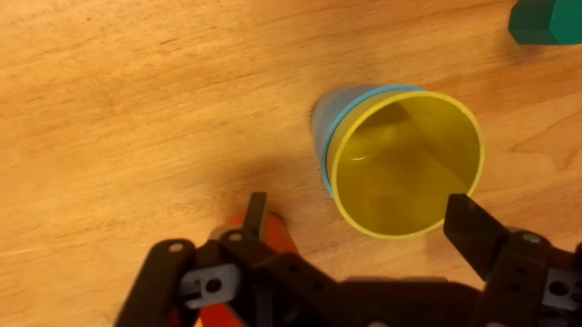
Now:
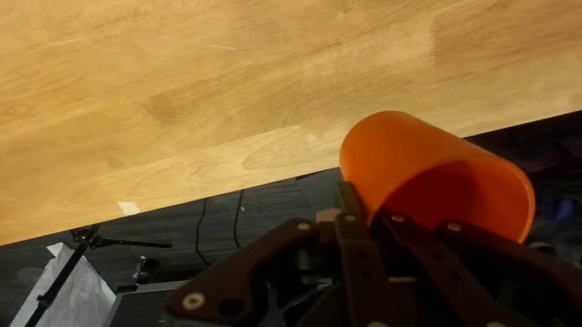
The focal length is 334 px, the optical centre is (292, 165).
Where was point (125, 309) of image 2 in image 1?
out of view
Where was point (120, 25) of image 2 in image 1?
[90, 235]
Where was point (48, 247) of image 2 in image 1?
out of view
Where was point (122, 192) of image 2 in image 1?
out of view
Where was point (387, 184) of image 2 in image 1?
moved
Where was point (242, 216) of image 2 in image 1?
out of view
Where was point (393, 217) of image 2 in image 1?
on the gripper
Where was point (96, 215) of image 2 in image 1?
out of view
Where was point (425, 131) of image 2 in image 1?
moved
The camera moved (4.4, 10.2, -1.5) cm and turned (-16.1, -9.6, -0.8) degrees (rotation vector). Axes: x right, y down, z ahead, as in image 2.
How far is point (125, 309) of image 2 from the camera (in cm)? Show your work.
Same point in image 1: out of view, so can't triangulate
Depth ≈ 146.2 cm
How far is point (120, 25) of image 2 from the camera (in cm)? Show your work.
Same point in image 1: (90, 235)
Lens distortion: small
Without the rotation = (90, 235) rotated by (16.1, 9.6, 0.8) degrees = (163, 136)
Shift in y = 136 - 25 = 111 px
Pixels from centre = 136 - 165 = -29 px
Depth = (focal length · move down - pixels from centre · move ahead) / shift = (334 · 10.2 - (-29) · (-1.5)) / 111 = (3406.8 - 43.5) / 111 = 3363.3 / 111 = 30.3 cm
